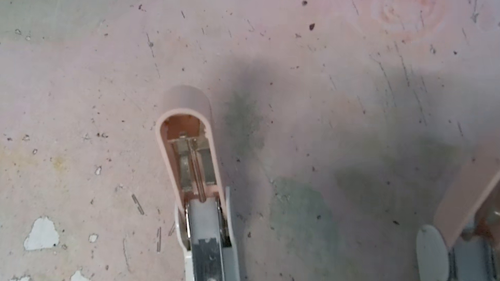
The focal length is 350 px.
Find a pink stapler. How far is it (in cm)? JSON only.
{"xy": [184, 126], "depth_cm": 14.2}
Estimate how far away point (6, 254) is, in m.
0.202
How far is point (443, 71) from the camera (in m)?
0.190
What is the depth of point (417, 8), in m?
0.199
